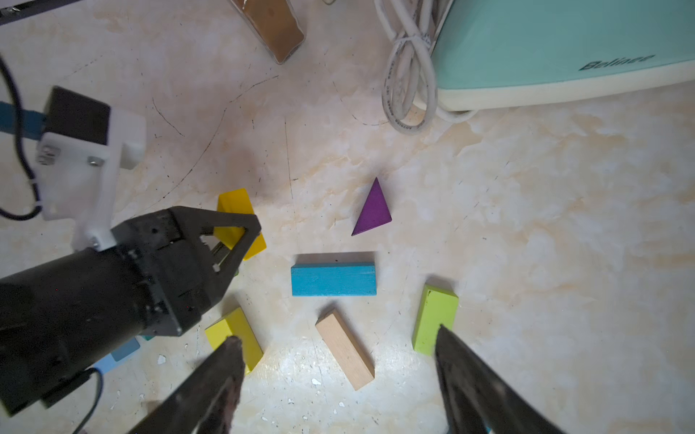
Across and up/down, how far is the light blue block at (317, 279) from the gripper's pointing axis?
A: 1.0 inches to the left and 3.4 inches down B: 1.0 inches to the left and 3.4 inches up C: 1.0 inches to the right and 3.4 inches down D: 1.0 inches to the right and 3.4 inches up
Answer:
A
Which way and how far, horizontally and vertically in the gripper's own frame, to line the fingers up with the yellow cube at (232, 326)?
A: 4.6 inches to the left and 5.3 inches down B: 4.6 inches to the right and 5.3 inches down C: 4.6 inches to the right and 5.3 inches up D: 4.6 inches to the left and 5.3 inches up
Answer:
A
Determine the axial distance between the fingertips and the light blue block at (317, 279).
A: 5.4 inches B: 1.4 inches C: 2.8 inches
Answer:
A
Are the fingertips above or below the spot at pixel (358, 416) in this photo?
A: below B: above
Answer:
B
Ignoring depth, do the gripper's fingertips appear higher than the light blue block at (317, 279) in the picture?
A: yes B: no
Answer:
B
